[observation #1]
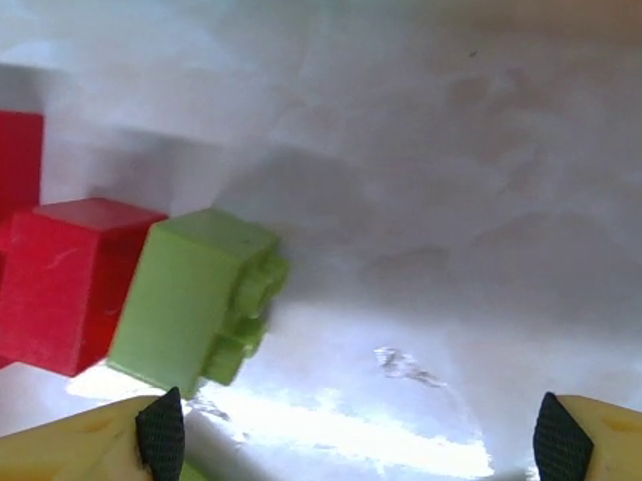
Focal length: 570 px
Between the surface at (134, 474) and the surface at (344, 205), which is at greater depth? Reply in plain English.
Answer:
The surface at (344, 205), it's more distant.
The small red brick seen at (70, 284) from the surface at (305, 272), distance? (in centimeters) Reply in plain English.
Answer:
~5.2 cm
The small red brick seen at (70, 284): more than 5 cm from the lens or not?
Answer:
Yep
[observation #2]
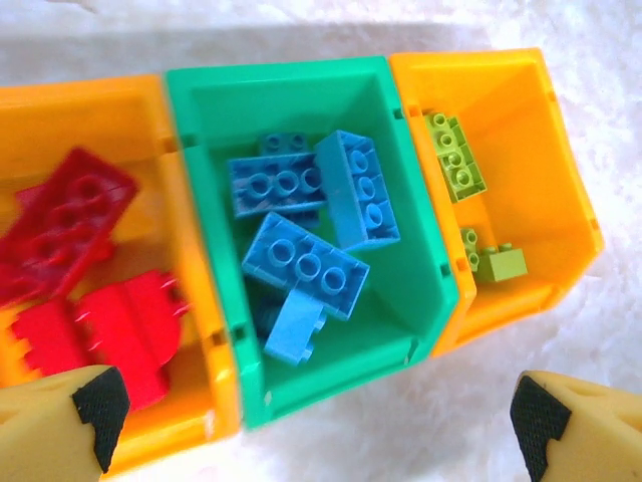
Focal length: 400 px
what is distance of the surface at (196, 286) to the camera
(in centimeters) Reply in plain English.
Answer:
Approximately 16.9 cm.
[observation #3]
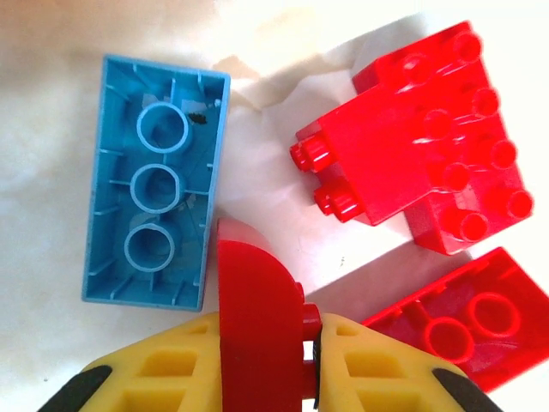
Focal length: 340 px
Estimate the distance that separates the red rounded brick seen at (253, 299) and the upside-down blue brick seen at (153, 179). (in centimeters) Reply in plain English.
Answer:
My estimate is 5.1 cm.
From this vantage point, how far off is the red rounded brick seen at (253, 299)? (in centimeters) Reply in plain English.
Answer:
The red rounded brick seen at (253, 299) sits about 7.4 cm away.
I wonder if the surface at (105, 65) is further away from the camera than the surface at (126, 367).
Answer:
Yep
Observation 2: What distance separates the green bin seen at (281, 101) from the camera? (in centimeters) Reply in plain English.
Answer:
About 21.0 cm.
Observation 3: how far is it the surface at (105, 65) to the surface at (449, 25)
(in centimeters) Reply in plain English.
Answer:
Close to 11.2 cm.
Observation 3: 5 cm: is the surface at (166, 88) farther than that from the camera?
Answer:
Yep
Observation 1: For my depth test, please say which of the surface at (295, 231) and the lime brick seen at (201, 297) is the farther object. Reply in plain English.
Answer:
The farther one is the surface at (295, 231).
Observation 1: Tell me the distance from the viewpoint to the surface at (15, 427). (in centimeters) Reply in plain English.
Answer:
About 16.2 cm.
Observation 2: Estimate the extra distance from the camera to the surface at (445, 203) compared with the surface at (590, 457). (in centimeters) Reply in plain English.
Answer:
Estimated 14.6 cm.
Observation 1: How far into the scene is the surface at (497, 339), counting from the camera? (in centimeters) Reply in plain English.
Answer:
Looks like 13.6 cm.
